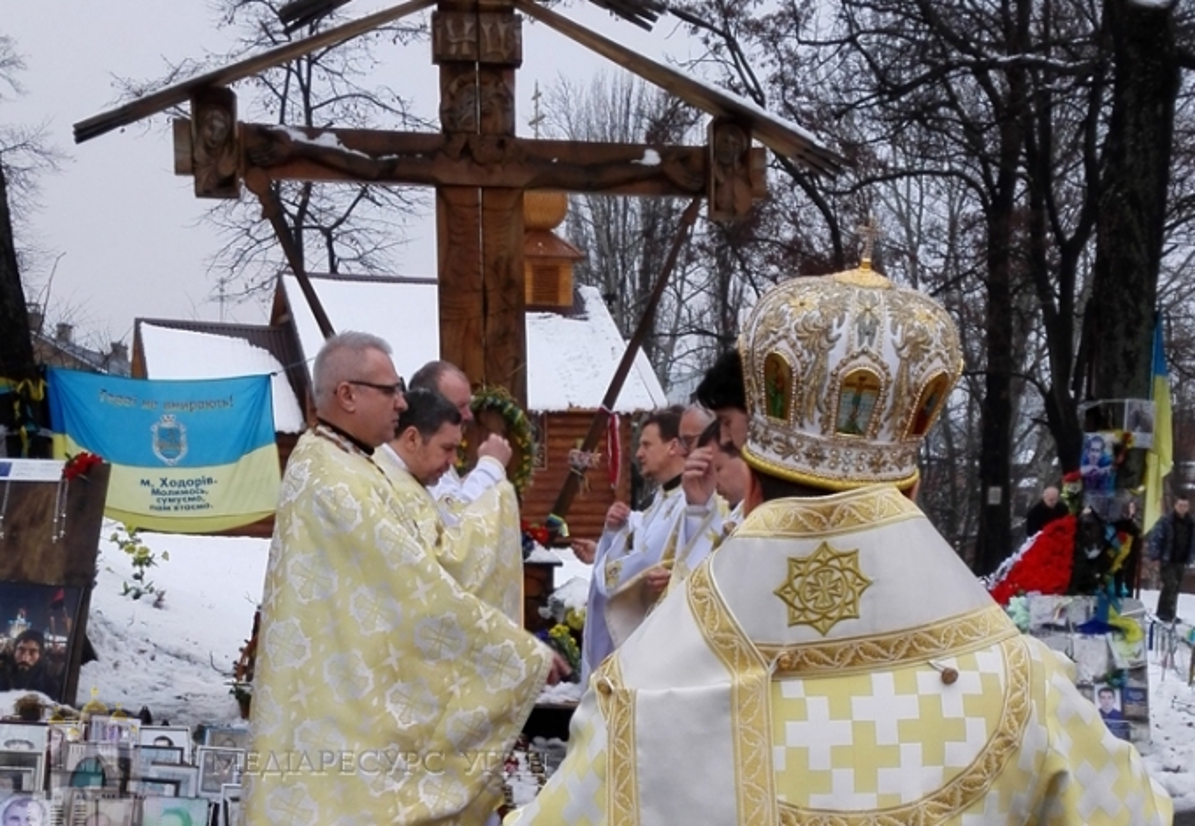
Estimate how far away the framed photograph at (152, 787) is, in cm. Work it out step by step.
Opposite edges: (129, 787), (179, 787)
True size: about 18.2 cm
Size in the image = 179 - 129 = 50 px
Focal length: about 1770 px
Distance from the camera = focal length * true size / size in the image = 1770 * 18.2 / 50 = 644.3 cm
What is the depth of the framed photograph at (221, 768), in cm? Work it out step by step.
Opposite edges: (215, 746), (215, 795)
True size: about 18.5 cm
Size in the image = 795 - 746 = 49 px
Distance from the camera = focal length * true size / size in the image = 1770 * 18.5 / 49 = 668.3 cm
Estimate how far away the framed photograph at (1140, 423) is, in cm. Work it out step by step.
Opposite edges: (1139, 398), (1136, 448)
True size: about 30.2 cm
Size in the image = sqrt((1139 - 1136)^2 + (448 - 398)^2) = 50 px
Distance from the camera = focal length * true size / size in the image = 1770 * 30.2 / 50 = 1069.1 cm
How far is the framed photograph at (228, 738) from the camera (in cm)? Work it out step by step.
Opposite edges: (205, 734), (248, 737)
True size: about 16.6 cm
Size in the image = sqrt((248 - 205)^2 + (737 - 734)^2) = 43 px
Distance from the camera = focal length * true size / size in the image = 1770 * 16.6 / 43 = 683.3 cm
